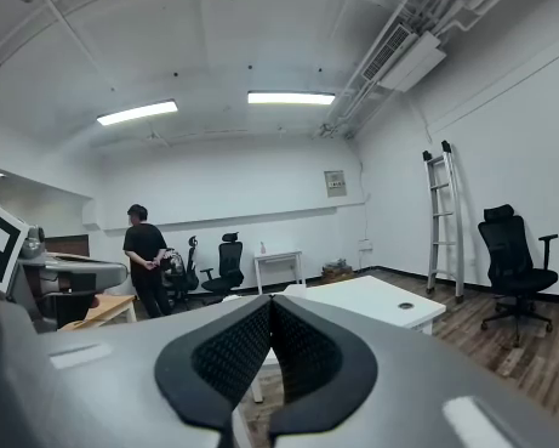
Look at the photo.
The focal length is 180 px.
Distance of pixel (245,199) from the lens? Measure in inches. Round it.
125 in

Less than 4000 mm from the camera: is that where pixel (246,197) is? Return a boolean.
True

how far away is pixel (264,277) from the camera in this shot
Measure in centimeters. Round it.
325 cm

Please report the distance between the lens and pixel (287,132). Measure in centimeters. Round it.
330 cm

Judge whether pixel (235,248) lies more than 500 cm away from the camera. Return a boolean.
False

